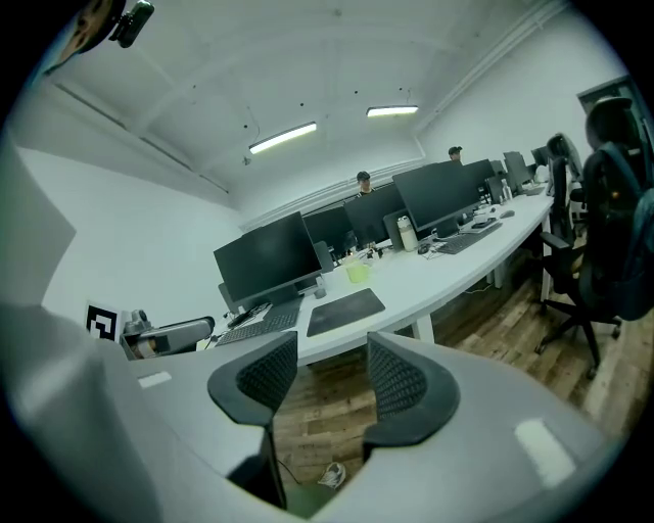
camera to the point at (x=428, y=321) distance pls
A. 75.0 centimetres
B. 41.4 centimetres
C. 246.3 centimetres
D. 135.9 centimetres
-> B
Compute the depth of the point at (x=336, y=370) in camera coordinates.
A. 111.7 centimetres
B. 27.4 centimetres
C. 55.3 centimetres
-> A
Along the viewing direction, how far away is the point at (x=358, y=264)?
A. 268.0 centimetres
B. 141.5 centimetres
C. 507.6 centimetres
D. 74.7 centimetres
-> D
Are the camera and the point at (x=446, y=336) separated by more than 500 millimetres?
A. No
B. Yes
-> B
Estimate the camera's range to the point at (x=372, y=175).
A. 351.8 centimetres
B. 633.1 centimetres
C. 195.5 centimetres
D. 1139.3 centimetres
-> A
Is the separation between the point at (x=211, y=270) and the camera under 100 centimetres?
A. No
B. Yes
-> A
